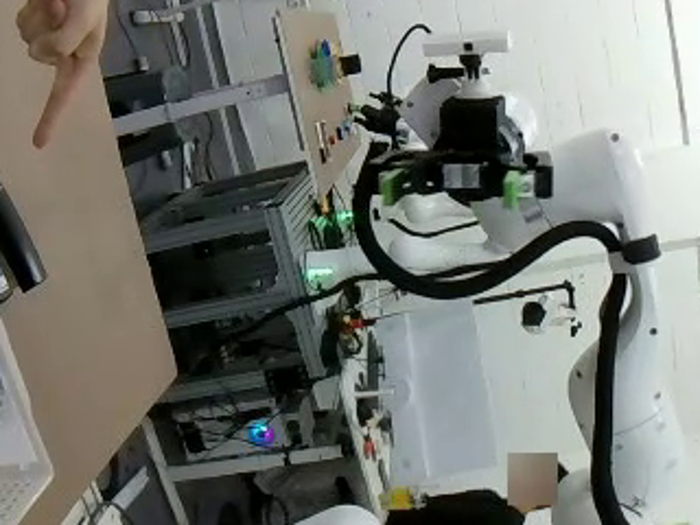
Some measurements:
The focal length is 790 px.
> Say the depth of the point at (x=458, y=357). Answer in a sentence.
Relative to the camera, the point at (x=458, y=357) sits at a depth of 217.1 cm.
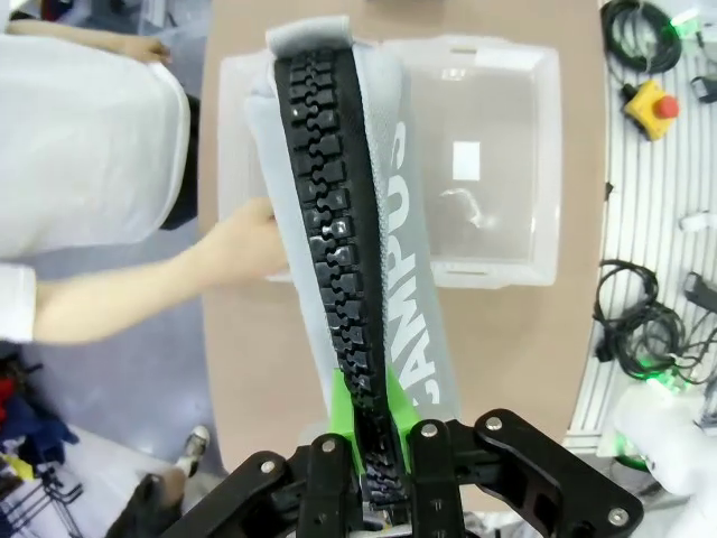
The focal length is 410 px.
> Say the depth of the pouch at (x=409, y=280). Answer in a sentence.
Relative to the camera, the pouch at (x=409, y=280) sits at a depth of 15.9 cm.
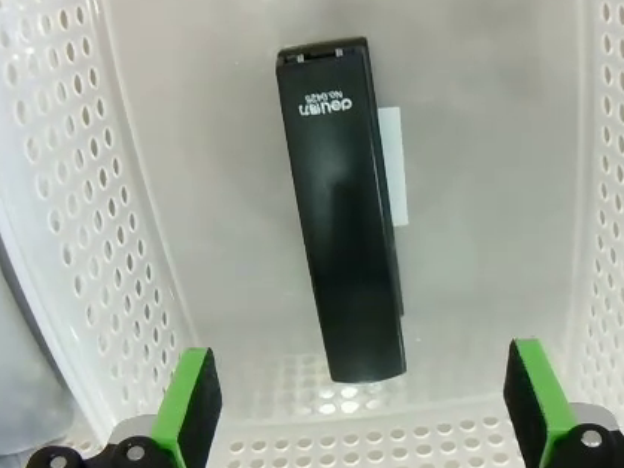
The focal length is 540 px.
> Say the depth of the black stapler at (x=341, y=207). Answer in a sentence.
Relative to the camera, the black stapler at (x=341, y=207) sits at a depth of 17.1 cm.
